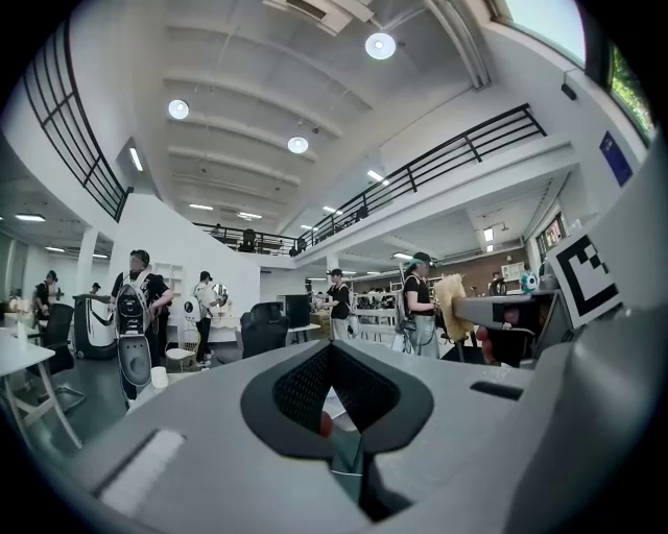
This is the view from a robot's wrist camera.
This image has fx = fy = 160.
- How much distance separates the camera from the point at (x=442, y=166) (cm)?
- Maybe 233.9 centimeters.
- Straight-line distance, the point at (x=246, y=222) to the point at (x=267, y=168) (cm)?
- 345.3 centimeters
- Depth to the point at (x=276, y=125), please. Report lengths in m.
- It's roughly 3.806 meters from the lens.
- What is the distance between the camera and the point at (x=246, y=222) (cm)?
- Around 770.1 centimeters.
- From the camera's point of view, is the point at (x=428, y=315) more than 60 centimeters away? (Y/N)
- Y
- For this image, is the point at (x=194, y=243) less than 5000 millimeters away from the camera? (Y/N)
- Y
